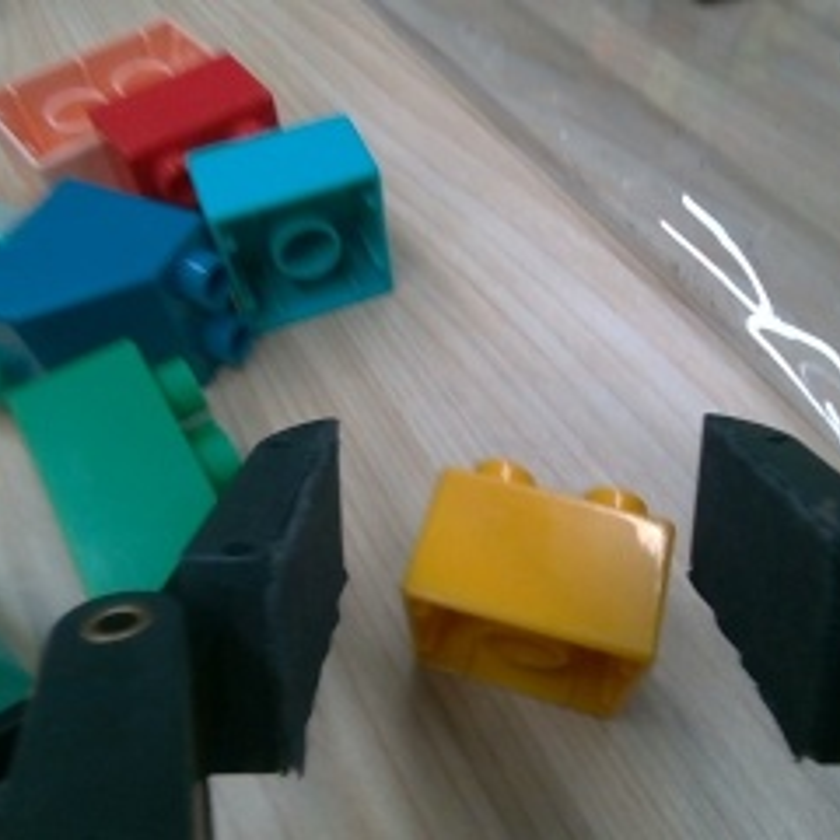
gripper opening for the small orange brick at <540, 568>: 1.2 inches.
